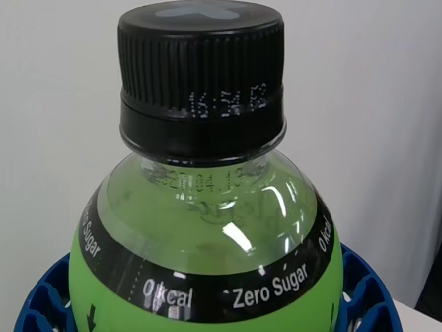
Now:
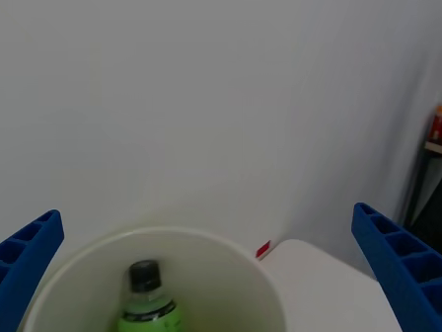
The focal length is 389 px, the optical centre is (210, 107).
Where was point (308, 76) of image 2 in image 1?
[349, 74]
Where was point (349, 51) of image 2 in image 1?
[395, 35]
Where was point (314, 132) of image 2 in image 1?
[362, 143]
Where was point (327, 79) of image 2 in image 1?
[372, 74]
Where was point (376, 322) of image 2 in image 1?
out of view
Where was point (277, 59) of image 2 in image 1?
[310, 58]
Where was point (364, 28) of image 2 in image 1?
[410, 3]
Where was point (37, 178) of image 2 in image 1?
out of view
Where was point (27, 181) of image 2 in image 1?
out of view
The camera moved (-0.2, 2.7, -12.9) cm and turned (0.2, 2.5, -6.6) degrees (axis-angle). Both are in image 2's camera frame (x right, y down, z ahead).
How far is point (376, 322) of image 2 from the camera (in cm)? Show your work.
Same point in image 1: out of view, so can't triangulate
Depth by eye ≈ 58.1 cm
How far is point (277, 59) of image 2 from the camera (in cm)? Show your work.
Same point in image 1: (310, 58)
Lens distortion: small
Without the rotation = (310, 58) rotated by (-0.2, -2.5, 6.6) degrees = (297, 71)
Parallax in x = 297 - 277 = 20 px
Pixels from centre = 297 - 210 = 87 px
Depth = (focal length × move right - pixels from centre × move ahead) / parallax = (389 × (-0.2) - 87 × (-12.9)) / 20 = (-77.8 - (-1122.3)) / 20 = 1044.5 / 20 = 52.2 cm
